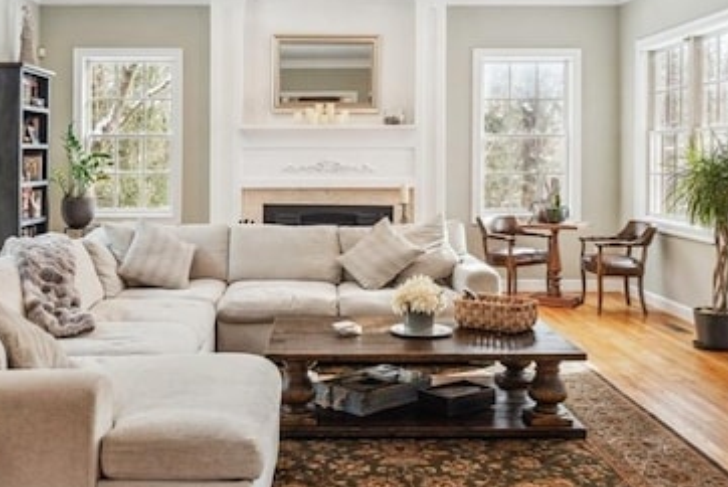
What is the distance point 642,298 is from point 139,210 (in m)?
4.51

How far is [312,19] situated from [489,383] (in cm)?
442

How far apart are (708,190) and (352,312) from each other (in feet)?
8.69

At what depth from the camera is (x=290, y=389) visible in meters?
4.08

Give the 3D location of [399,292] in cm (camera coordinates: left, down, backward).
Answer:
(-16, 23, -425)

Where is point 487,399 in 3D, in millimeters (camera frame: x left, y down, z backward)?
(-577, 729, -4326)

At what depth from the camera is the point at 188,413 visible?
2700mm

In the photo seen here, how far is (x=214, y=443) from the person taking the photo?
257cm

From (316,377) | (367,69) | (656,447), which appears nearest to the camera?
(656,447)

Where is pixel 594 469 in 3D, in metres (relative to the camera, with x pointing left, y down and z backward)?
(-0.91, 0.89, -3.69)

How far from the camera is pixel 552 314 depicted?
290 inches

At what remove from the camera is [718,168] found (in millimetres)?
6101

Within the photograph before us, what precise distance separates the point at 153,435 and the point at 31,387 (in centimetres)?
38

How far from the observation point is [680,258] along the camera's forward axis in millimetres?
7333

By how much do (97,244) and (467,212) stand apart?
3969 mm

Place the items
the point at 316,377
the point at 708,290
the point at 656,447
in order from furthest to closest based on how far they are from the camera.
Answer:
1. the point at 708,290
2. the point at 316,377
3. the point at 656,447

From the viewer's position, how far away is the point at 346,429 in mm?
3996

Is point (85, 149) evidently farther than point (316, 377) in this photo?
Yes

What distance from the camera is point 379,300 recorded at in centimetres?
525

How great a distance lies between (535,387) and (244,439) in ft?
6.29

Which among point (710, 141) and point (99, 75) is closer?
point (710, 141)

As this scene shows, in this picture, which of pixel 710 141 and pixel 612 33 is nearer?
pixel 710 141

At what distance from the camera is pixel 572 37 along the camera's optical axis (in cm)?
843
